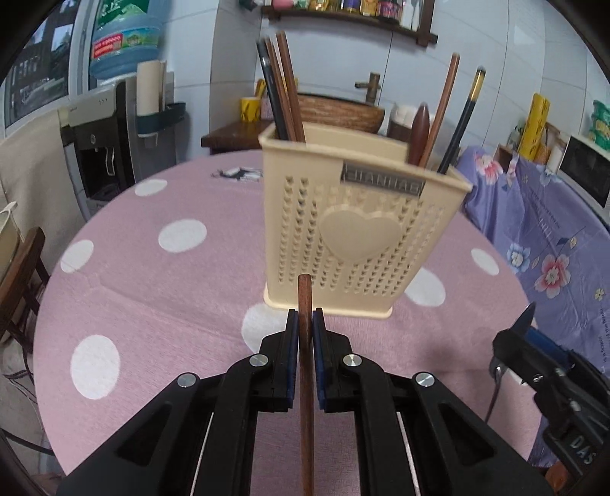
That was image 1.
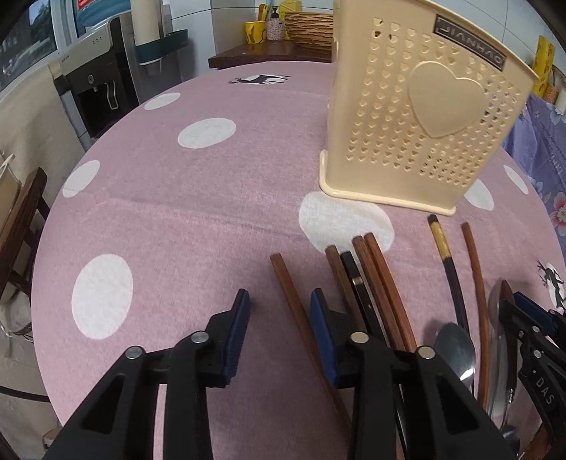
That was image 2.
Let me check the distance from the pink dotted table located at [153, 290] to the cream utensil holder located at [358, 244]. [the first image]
about 21.1 centimetres
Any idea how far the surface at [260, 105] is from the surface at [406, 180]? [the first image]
about 95.0 centimetres
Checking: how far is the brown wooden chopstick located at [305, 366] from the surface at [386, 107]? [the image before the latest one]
about 112.2 centimetres
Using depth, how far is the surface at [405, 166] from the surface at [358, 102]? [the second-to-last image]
about 88.9 centimetres
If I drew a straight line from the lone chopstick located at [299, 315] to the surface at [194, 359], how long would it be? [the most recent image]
about 7.0 centimetres
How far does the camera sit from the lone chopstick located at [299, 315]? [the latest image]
about 12.0 centimetres
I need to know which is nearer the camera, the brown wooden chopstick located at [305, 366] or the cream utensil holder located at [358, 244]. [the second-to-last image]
the brown wooden chopstick
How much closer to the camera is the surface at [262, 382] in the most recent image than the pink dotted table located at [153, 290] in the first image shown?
11.0 centimetres
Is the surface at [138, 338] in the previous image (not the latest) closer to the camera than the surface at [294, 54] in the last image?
yes
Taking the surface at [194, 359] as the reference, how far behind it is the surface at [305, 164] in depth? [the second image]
about 13.5 centimetres
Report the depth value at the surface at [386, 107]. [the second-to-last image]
about 87.1 centimetres
